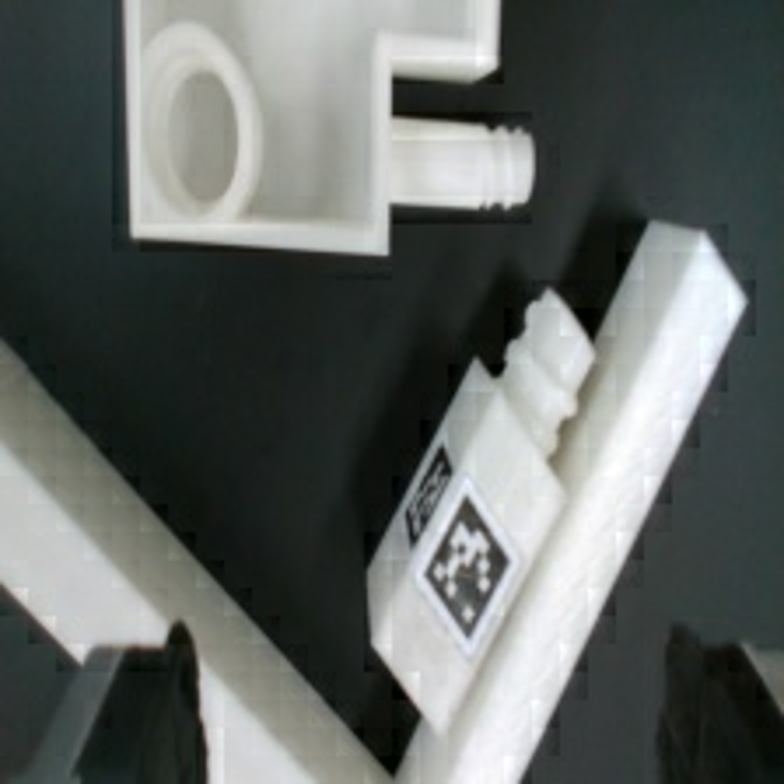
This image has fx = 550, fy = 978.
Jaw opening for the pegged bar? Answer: roughly 46 mm
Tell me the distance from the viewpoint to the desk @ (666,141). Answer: I'd say 197 mm.
